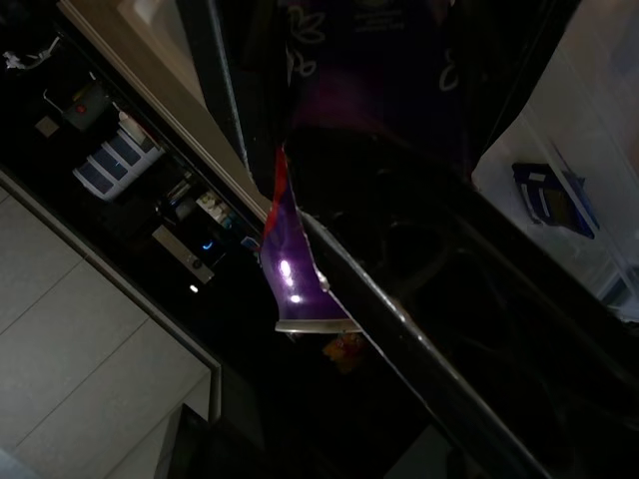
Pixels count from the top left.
Query: I want to know how far the point at [202, 130] is from the camera. Measure in centimetres.
Result: 29.1 cm
Query: Which is closer: the point at [229, 121], the point at [180, 69]?
Result: The point at [229, 121]
Query: Along the viewing direction, how far away is the point at [165, 74]? Measure in centimetres.
Result: 28.2 cm
Query: Let me know the depth of the point at [273, 154]. Measure in centimetres.
Result: 7.5 cm
Query: Next: the point at [246, 96] or the point at [147, 78], which is closer to the camera?
Result: The point at [246, 96]
